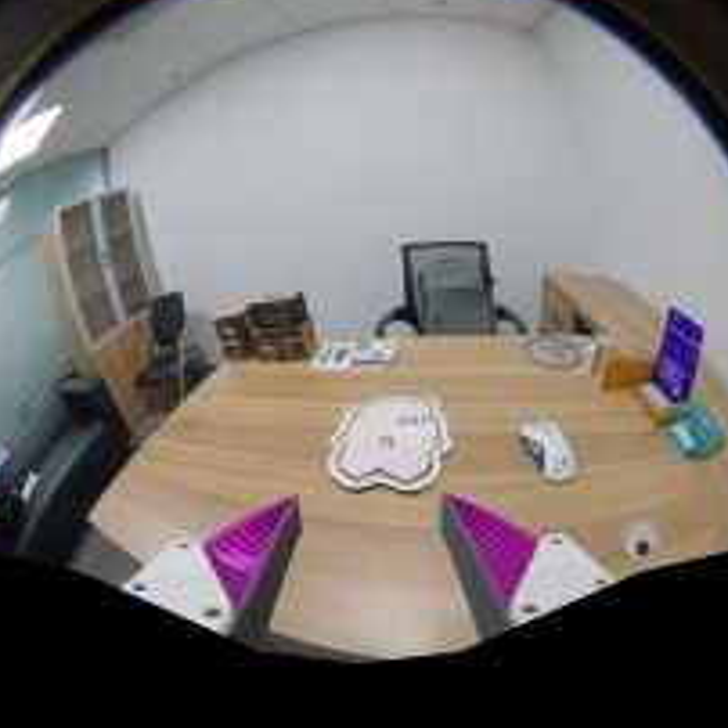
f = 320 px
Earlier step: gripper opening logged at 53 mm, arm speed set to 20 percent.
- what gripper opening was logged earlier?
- 53 mm
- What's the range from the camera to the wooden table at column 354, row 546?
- 0.347 m
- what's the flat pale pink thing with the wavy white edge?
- It looks like a mouse pad cut in the shape of a cartoon face.
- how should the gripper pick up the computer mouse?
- Close the jaws gently across its narrow sides and lift straight up, without pressing hard on the buttons.
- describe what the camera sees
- A fisheye view of an office where a two-jaw gripper with magenta ribbed pads faces a wooden desk holding a pink pad, a mouse and some small boxes, with chairs, a cabinet and a black sofa around it.
